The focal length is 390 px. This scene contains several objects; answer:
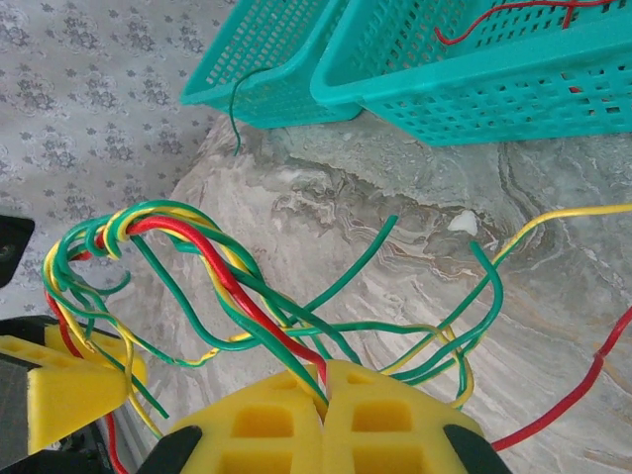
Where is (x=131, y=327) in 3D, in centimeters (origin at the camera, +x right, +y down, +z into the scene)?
(-24.9, 12.1, 51.9)

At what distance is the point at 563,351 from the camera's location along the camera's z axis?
0.632 feet

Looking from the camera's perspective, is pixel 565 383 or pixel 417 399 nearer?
pixel 417 399

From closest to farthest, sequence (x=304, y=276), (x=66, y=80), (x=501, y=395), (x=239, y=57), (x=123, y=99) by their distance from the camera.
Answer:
1. (x=501, y=395)
2. (x=304, y=276)
3. (x=239, y=57)
4. (x=66, y=80)
5. (x=123, y=99)

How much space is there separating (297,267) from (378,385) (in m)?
0.279

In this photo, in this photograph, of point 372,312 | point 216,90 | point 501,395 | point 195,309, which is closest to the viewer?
point 501,395

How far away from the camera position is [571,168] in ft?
0.764

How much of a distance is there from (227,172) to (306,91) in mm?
229

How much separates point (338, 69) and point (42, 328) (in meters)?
0.245

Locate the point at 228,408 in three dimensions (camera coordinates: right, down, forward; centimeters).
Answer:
(-1.6, 3.1, 7.0)

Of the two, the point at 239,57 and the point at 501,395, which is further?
the point at 239,57

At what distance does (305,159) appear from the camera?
1.415 feet

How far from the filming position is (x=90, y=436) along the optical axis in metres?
0.433

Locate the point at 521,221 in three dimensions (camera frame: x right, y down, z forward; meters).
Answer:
(0.128, -0.010, 0.238)

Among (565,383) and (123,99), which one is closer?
(565,383)

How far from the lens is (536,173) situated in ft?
0.807

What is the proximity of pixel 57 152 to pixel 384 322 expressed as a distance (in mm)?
581

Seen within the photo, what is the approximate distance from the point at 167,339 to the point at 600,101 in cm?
44.2

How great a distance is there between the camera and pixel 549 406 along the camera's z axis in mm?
186

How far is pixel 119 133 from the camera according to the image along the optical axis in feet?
2.096

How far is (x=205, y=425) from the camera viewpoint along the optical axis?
6.5 centimetres

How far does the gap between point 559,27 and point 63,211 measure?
0.677m

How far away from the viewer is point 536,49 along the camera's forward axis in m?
0.157
